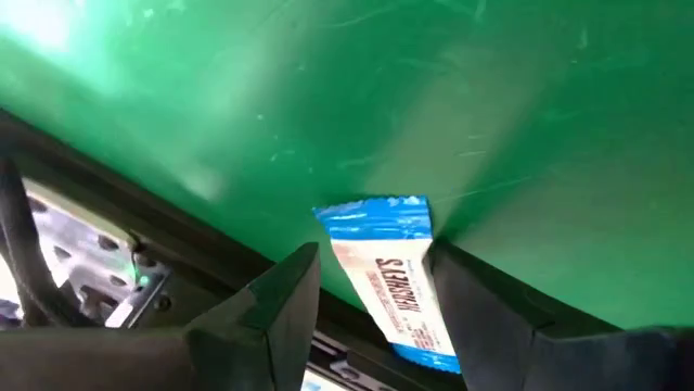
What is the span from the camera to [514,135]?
2.91 inches

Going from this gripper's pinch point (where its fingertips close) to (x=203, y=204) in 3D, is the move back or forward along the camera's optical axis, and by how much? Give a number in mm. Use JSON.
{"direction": "forward", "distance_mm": 30}

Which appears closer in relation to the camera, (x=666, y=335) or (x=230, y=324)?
(x=666, y=335)

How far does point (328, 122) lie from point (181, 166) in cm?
6.6

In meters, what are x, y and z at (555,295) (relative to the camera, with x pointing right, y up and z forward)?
(0.065, -0.031, 0.110)

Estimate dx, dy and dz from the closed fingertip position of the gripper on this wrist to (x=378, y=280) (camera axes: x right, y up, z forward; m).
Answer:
(0.000, -0.009, 0.012)

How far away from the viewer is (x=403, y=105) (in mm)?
77

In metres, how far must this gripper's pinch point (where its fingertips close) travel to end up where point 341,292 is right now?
0.049

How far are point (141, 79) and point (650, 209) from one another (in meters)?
0.131

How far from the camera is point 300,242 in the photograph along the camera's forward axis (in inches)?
5.39

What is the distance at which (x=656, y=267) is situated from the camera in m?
0.088

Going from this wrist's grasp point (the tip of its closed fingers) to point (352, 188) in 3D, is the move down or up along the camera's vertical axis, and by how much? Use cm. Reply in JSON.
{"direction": "up", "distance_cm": 2.2}

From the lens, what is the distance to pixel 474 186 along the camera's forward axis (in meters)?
0.088

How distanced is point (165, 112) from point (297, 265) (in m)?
0.063

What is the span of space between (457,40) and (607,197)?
4.9cm

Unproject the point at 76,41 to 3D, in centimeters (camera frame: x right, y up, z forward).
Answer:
(-7.5, 4.3, 9.5)

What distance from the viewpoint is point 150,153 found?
124 millimetres

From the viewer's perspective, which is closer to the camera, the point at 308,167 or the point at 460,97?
the point at 460,97

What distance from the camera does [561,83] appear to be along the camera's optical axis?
0.063 m

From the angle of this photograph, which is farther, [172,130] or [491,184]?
[172,130]

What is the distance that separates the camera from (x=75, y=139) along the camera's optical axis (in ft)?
0.442

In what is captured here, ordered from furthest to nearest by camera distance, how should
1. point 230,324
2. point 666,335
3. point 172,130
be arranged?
point 172,130, point 230,324, point 666,335

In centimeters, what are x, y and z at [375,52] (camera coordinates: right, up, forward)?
(0.5, 2.9, 7.0)

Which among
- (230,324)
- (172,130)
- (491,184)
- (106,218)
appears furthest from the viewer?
(106,218)

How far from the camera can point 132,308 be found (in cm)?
13.9

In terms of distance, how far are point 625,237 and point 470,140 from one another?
46 millimetres

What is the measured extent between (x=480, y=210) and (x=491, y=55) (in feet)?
0.139
